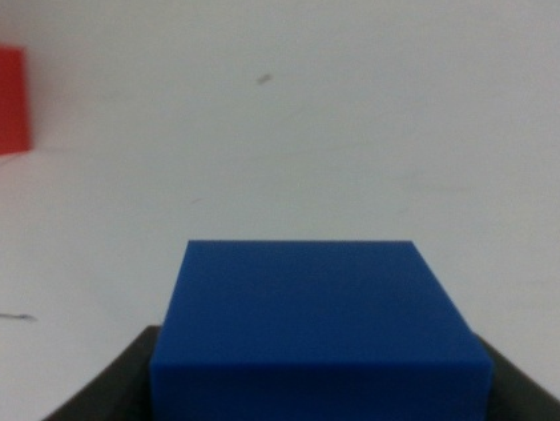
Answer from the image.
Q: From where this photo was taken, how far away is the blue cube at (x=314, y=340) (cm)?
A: 9.8 centimeters
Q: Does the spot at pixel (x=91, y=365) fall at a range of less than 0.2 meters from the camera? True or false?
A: false
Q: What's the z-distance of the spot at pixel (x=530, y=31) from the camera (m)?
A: 0.271 meters
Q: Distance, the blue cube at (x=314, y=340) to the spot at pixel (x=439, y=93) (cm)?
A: 20.8 centimeters
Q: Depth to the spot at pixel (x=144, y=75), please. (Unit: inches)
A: 11.3 inches
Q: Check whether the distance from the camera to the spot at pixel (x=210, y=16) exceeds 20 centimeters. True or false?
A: true
